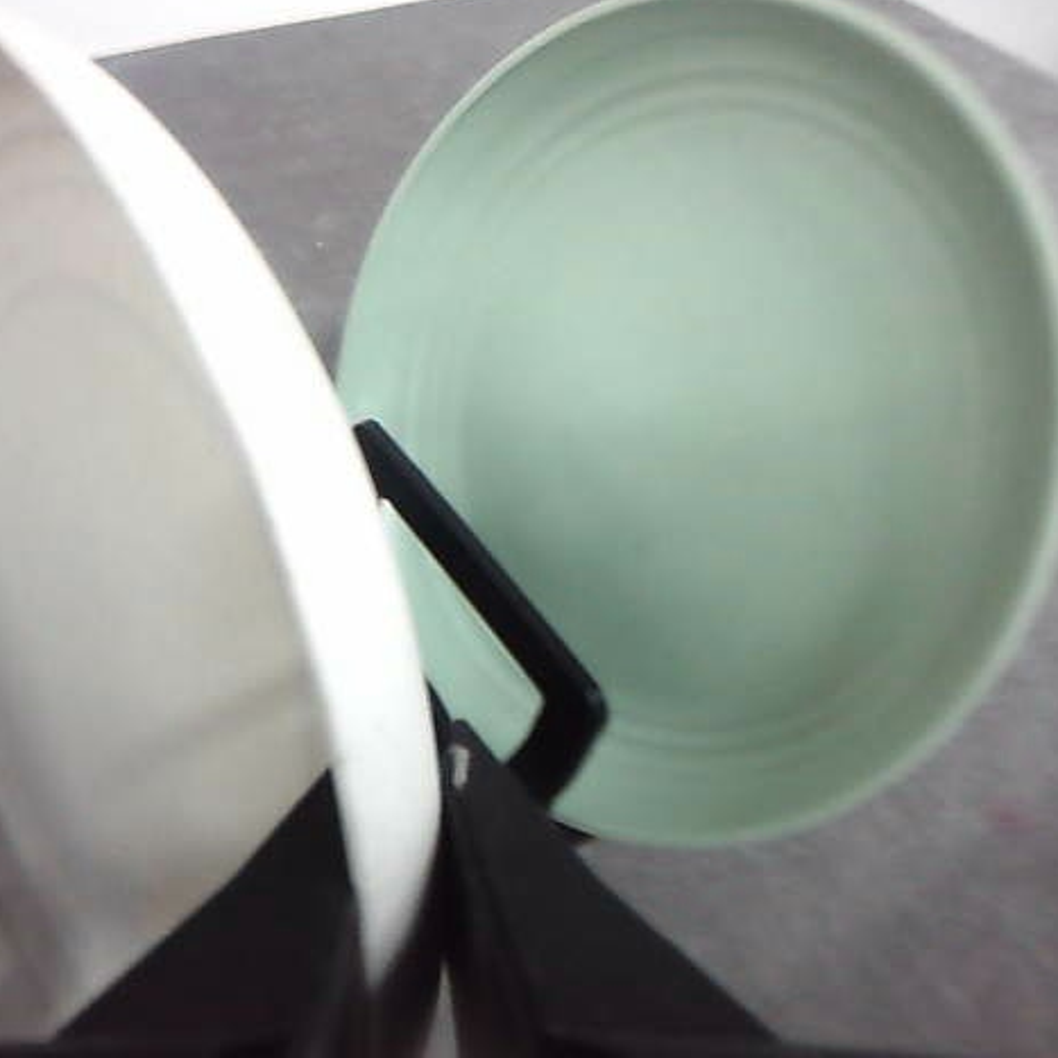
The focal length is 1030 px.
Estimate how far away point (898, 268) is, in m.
0.217
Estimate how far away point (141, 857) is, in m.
0.172
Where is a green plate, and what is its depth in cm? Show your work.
Pixel: (712, 320)
Endpoints: (556, 28), (924, 751)
Size in the image = √((924 − 556)² + (751 − 28)²) = 811 px
Physical size ≈ 18.3 cm
Distance from the camera = focal length × physical size / size in the image = 1030 × 18.3 / 811 = 23.2 cm
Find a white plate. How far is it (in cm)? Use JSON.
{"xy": [107, 606], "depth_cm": 16.6}
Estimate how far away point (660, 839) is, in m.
0.250
